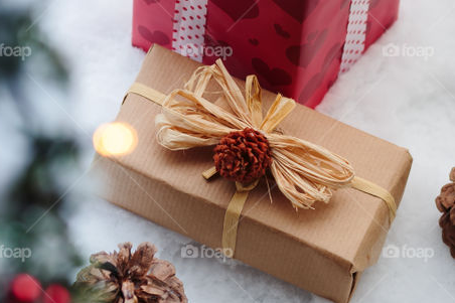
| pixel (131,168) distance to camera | 75.5 centimetres |
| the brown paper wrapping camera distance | 73.7 centimetres |
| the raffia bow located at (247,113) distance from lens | 75.5 centimetres |
